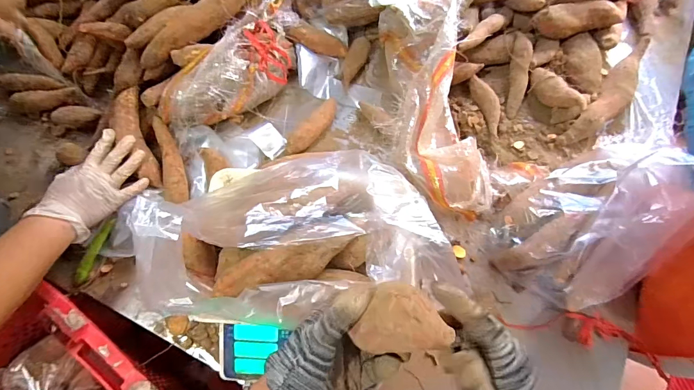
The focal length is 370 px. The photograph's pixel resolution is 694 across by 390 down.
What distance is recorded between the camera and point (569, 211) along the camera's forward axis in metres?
0.535

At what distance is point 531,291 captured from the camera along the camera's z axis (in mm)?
575

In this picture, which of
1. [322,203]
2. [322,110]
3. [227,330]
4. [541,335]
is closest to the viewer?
[322,203]

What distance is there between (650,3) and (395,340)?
0.929 meters

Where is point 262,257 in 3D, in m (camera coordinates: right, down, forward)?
(-0.094, 0.069, 0.408)

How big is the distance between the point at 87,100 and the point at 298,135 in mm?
429

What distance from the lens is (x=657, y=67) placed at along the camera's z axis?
0.752 meters

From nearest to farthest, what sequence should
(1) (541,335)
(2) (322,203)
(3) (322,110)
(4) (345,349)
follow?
(4) (345,349), (2) (322,203), (1) (541,335), (3) (322,110)

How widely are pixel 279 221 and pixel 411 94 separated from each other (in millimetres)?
346

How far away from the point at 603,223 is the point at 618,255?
45mm

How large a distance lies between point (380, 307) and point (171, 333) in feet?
1.398

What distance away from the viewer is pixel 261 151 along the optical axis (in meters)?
0.657

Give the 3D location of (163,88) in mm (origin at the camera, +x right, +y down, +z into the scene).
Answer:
(-309, -180, 620)

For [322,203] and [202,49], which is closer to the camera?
[322,203]

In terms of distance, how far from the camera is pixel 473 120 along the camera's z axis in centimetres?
68.2

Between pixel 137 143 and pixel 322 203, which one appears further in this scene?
pixel 137 143

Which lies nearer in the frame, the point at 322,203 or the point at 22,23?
the point at 322,203

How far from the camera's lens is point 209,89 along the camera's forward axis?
1.972 feet

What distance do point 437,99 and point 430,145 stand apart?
75 mm

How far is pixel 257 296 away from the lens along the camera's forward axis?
1.100ft

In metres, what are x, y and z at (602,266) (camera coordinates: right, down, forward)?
(0.344, 0.097, 0.496)

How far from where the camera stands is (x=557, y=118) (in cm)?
69.0

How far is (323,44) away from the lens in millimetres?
756
